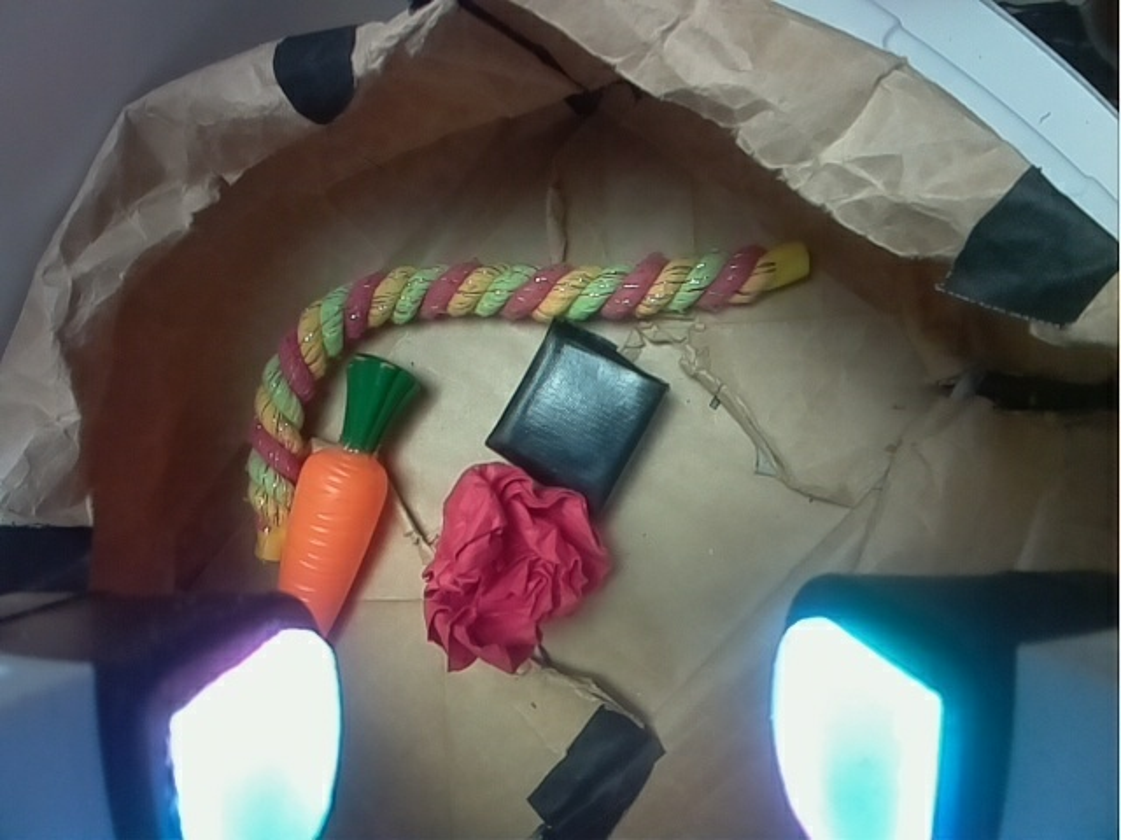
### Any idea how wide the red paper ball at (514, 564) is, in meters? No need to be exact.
0.05

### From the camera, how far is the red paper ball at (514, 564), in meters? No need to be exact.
0.16

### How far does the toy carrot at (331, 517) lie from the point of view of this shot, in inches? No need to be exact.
7

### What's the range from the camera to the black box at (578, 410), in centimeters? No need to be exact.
18

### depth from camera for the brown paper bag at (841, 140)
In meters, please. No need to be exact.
0.09

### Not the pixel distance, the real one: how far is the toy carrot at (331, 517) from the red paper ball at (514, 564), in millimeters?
67

